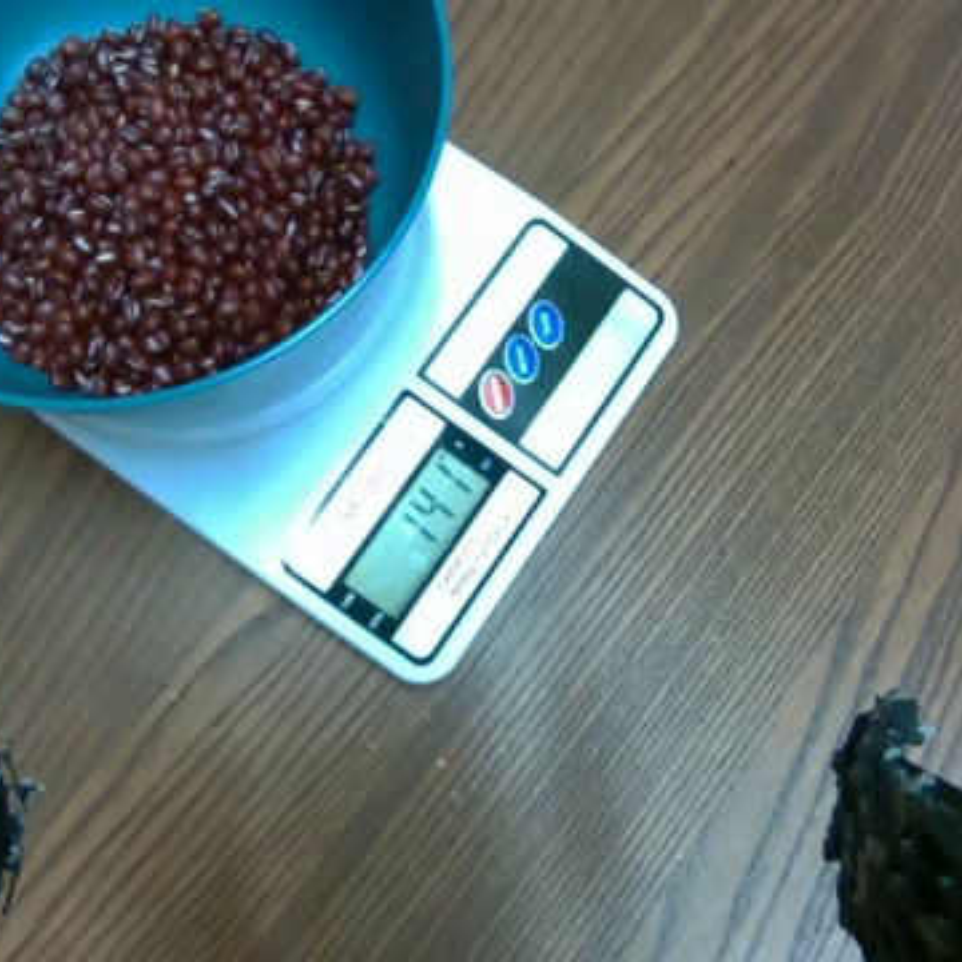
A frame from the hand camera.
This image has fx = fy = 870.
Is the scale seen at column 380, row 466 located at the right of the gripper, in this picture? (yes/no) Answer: No
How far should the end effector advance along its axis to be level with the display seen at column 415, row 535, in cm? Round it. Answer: Something like 16cm.
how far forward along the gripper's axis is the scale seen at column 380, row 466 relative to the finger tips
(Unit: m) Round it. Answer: 0.17m in the pointing direction.
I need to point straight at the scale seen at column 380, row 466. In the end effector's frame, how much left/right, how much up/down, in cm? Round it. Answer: Go 2cm left and 4cm down.
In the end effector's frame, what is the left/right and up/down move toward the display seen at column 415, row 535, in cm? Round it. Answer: Move 1cm left and 6cm down.
